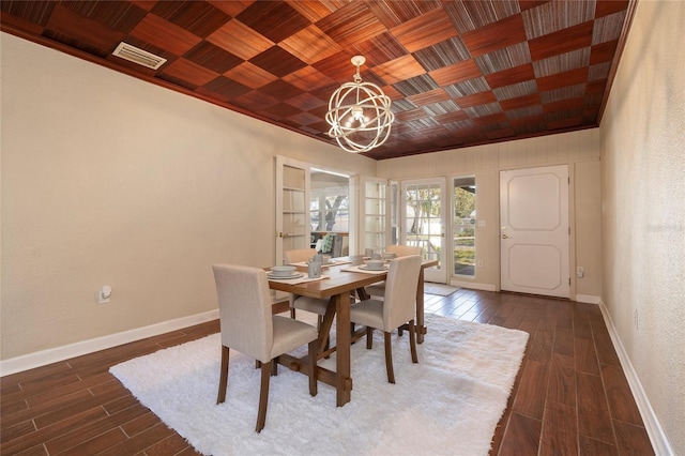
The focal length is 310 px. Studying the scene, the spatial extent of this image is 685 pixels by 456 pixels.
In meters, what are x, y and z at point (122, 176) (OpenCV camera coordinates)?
(-1.98, -0.47, 2.75)

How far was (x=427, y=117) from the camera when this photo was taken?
13.0ft

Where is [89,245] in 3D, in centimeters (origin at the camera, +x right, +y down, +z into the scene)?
(-212, 15, 256)

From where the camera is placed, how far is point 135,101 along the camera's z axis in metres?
2.83

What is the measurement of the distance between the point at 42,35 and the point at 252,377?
2.96m

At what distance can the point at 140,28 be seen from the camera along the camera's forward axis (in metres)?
2.22

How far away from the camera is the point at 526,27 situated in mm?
2221

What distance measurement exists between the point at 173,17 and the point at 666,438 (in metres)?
3.63

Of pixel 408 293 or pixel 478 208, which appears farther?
pixel 478 208

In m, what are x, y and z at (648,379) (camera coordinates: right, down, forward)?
(1.71, 0.85, 1.71)

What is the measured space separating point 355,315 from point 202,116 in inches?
107

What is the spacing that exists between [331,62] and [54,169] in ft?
7.80

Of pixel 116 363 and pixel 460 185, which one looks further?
pixel 460 185

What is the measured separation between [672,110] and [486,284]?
397 cm

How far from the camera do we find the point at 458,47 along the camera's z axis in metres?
2.47

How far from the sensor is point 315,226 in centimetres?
817

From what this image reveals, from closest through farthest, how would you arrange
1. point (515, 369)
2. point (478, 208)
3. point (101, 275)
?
point (515, 369), point (101, 275), point (478, 208)

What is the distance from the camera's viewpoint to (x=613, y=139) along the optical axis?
296 centimetres

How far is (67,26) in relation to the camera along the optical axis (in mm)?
2205

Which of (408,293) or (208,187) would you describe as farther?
(208,187)

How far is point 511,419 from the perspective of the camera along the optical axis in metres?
1.70

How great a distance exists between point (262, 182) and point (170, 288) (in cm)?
164

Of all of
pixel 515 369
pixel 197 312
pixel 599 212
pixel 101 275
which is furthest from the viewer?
pixel 599 212
